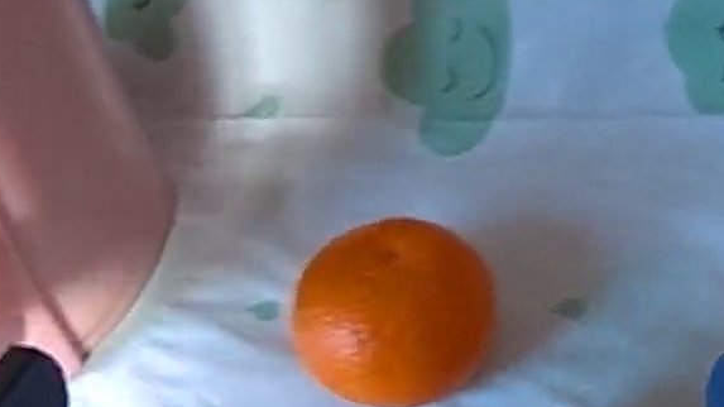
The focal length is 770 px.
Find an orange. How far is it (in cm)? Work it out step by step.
Pixel: (394, 305)
Endpoints: (292, 312), (493, 312)
Apparent size = 493 - 292 = 201 px
Actual size ≈ 4.5 cm
Depth = focal length * actual size / apparent size = 770 * 4.5 / 201 = 17.2 cm
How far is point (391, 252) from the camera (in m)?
0.17
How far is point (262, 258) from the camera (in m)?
0.22
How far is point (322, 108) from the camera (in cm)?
27.1
